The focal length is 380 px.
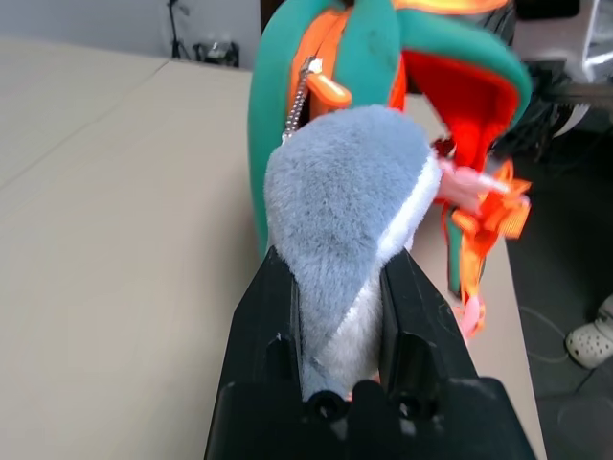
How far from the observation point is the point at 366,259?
102 mm

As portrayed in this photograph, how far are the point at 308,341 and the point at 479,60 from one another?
0.556 feet

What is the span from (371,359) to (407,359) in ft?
0.071

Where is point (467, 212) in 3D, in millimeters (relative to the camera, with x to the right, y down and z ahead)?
(108, -13, 257)

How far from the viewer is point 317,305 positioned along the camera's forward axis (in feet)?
0.334

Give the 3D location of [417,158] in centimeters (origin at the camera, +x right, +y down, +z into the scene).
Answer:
(3.4, -2.3, 11.9)

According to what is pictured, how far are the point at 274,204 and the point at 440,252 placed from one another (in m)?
0.351

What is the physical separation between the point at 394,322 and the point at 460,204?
0.629ft

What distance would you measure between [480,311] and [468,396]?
0.679 feet

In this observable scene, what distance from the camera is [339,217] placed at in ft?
0.354

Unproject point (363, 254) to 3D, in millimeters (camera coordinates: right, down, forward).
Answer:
(15, 6, 103)

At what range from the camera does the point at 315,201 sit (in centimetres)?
11.2

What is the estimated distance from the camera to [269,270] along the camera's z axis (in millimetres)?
104

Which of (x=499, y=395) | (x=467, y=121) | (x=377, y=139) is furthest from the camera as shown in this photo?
(x=467, y=121)

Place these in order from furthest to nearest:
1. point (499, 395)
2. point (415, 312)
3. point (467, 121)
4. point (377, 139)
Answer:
1. point (467, 121)
2. point (377, 139)
3. point (415, 312)
4. point (499, 395)

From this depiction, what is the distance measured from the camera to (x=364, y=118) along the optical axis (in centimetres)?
12.7

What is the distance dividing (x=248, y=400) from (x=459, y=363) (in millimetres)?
41

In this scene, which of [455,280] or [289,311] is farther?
[455,280]

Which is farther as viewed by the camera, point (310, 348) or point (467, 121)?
point (467, 121)

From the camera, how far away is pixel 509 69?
19.3 cm

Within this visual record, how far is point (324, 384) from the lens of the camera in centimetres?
10.4

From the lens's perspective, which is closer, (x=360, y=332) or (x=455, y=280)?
(x=360, y=332)

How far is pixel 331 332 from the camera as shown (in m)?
0.101
